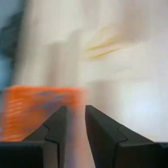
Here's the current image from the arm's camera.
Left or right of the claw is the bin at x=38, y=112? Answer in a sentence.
To center on the bin at x=38, y=112, the arm must translate left.
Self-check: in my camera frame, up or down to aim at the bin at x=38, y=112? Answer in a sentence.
The gripper, to aim squarely at the bin at x=38, y=112, must move in the image down.
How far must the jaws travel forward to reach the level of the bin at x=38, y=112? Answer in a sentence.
To be level with the bin at x=38, y=112, the gripper must still advance 5.3 inches.
